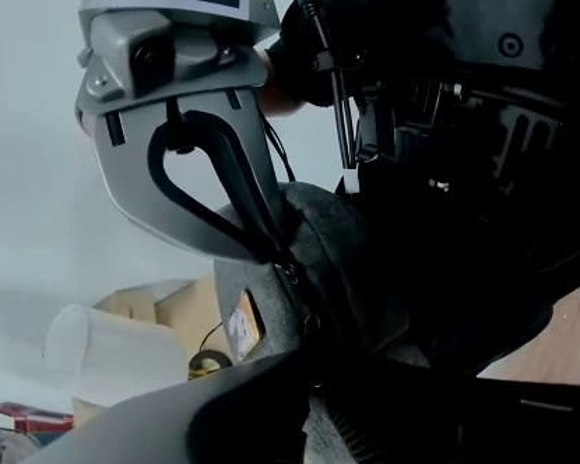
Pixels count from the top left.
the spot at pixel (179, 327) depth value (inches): 23.1
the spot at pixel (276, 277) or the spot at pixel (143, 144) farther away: spot at pixel (276, 277)
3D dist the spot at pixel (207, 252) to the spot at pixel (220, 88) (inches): 3.6
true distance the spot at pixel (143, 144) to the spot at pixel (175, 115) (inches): 1.0
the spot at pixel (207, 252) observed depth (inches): 4.4
